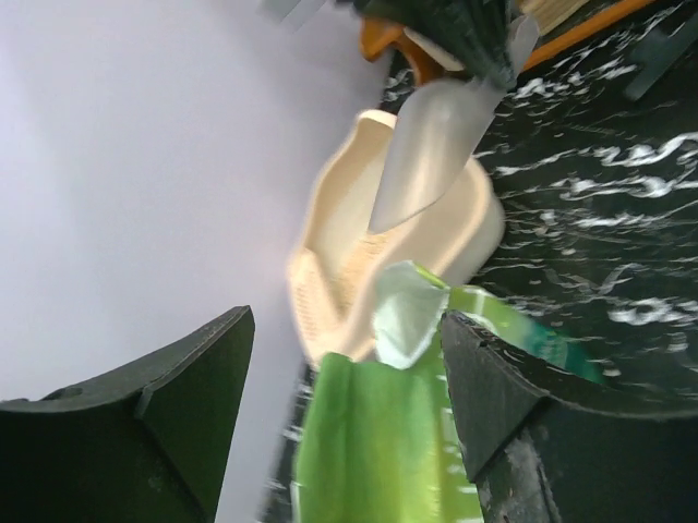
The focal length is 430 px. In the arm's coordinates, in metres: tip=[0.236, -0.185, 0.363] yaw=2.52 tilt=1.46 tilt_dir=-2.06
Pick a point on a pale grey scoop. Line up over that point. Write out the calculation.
Pale grey scoop: at (444, 119)
Spot straight below the gripper: (675, 435)
Offset right in the image ≈ 0.015 m, ignoring height (the point only appears left of the landing spot because of the viewpoint)
Offset up in the image ≈ 0.137 m
Image right, in the arm's axes = (cos(yaw), sin(yaw)) = (cos(2.52), sin(2.52)) = (-0.813, 0.582)
Image up, in the arm's axes = (-sin(yaw), cos(yaw)) = (-0.582, -0.813)
Move = offset right × image right + offset up × image up = 0.015 × (-0.813, 0.582) + 0.137 × (-0.582, -0.813) = (-0.092, -0.103) m
Target = tip + move = (0.236, -0.185) + (-0.092, -0.103) = (0.144, -0.288) m
Length of the move = √((-0.092)² + (-0.103)²) = 0.138 m
Lined up to begin with (within 0.02 m)? 0.138 ≥ 0.02, so no
